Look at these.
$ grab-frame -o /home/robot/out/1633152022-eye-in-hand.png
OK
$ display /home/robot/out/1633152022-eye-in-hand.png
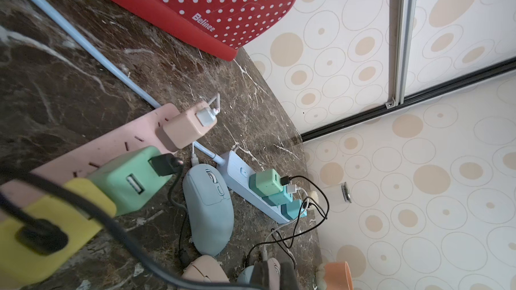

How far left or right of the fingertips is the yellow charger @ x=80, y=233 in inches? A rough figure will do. It's 3 inches to the left.
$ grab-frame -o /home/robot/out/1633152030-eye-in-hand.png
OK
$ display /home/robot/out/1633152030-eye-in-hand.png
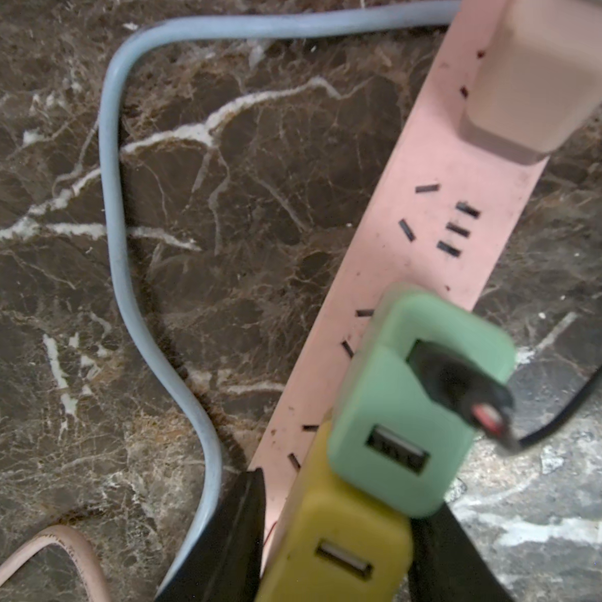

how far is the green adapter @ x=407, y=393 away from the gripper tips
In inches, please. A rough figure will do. Roughly 2 inches.
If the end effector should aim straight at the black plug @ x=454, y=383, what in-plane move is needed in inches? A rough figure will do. That's 1 inch to the right and 2 inches up.
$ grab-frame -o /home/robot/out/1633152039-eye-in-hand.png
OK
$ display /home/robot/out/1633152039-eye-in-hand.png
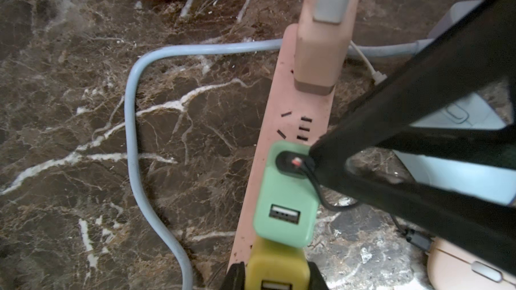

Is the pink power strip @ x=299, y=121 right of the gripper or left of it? Hmm, right.
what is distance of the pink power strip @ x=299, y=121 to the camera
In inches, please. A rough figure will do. 5 inches from the camera.
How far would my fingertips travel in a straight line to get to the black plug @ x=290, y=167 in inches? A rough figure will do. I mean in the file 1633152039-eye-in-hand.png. Looks like 2 inches.
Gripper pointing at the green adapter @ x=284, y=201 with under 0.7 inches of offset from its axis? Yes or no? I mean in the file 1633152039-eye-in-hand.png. no
